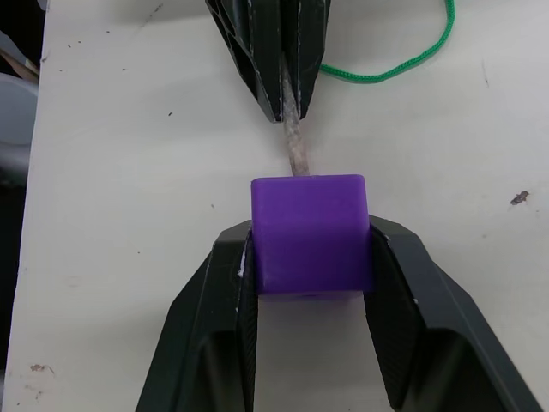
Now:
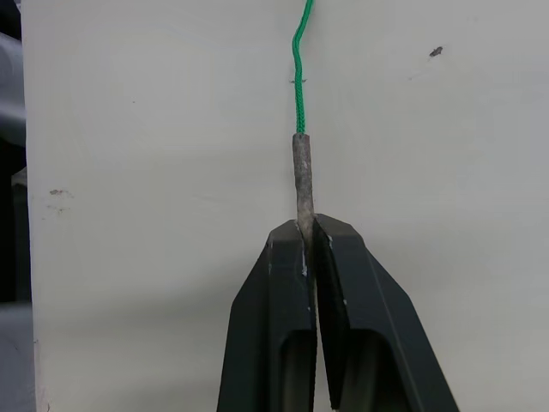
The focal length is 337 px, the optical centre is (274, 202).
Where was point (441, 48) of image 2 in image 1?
[526, 193]
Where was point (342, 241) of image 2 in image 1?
on the gripper
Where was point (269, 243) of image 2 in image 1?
on the gripper
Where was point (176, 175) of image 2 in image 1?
hidden
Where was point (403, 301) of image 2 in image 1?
on the gripper
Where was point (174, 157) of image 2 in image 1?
hidden
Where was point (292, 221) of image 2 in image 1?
on the gripper
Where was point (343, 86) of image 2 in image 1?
hidden
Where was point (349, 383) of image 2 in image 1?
on the gripper
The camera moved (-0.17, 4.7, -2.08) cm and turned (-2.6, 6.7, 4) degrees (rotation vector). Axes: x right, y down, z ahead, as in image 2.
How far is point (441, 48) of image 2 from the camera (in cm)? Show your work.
In image 1: (526, 193)
Lens distortion: small
With the camera's turn undone = (526, 193) rotated by (2.6, -6.7, -4) degrees = (468, 164)
Shift in y = 164 - 48 = 116 px
Pixels from centre = 164 - 202 = -38 px
Depth = (focal length * move down - pixels from centre * move ahead) / shift = (337 * 4.7 - (-38) * (-2.08)) / 116 = (1583.9 - 79.04) / 116 = 1504.86 / 116 = 13.0 cm
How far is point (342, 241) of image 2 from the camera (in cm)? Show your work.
In image 1: it moves with the camera, so can't triangulate
Estimated depth: about 7.4 cm
